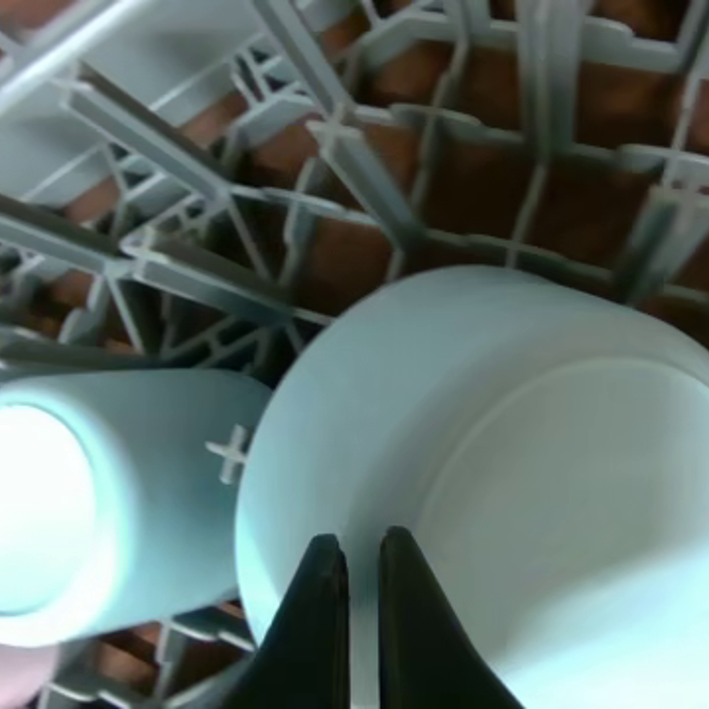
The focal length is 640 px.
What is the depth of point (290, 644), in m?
0.07
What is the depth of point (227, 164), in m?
0.23
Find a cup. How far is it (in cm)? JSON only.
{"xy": [75, 515], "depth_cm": 12.9}
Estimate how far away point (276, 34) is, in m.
0.18
